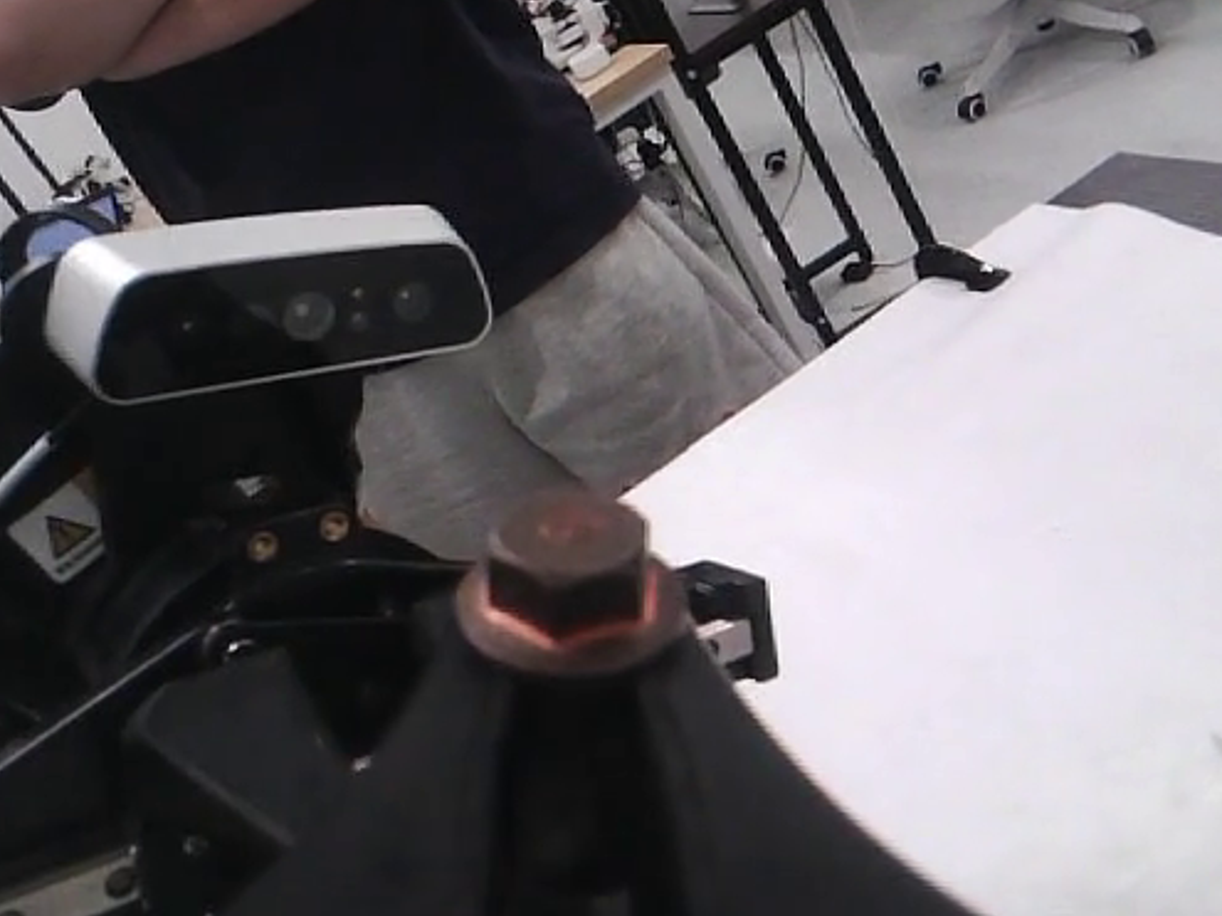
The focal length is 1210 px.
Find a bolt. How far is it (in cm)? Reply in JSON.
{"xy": [566, 559], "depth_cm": 10.1}
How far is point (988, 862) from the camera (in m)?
0.42
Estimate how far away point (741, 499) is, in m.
0.68
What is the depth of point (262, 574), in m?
0.20
